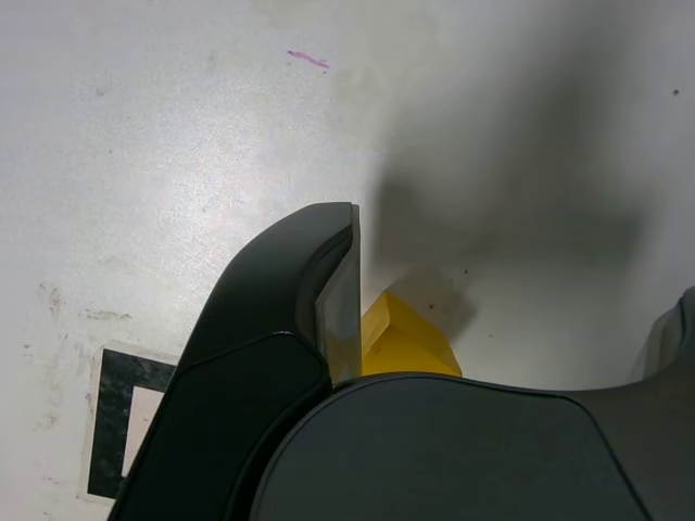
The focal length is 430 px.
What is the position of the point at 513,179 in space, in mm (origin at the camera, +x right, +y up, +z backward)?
(77, 37, -192)

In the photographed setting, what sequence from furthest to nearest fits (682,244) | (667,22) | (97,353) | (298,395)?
(97,353), (682,244), (667,22), (298,395)

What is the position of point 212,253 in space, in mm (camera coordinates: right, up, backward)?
(-64, 4, -206)

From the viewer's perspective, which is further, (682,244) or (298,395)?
(682,244)

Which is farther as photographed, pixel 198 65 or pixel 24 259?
pixel 24 259

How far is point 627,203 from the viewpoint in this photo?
0.636 feet

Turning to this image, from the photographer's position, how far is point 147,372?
22.5 centimetres

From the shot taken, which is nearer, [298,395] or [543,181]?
[298,395]

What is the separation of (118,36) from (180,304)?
0.407ft

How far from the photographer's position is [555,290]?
0.676ft

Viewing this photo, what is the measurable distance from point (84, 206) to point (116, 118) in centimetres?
4.5

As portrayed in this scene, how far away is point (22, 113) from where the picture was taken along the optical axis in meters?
0.19

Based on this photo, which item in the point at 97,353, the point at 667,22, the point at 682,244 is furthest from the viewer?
the point at 97,353

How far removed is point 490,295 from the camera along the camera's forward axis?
8.18 inches

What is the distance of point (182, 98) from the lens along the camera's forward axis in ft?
0.61

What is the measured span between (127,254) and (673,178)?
0.26 meters

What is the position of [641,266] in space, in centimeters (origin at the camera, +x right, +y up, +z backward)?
(14.3, -0.3, -20.2)

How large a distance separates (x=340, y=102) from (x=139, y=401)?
188 mm

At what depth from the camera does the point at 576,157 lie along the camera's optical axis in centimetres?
18.9

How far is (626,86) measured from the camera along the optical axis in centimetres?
18.0

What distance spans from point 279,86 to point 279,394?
154 millimetres

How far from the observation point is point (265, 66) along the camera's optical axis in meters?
0.18
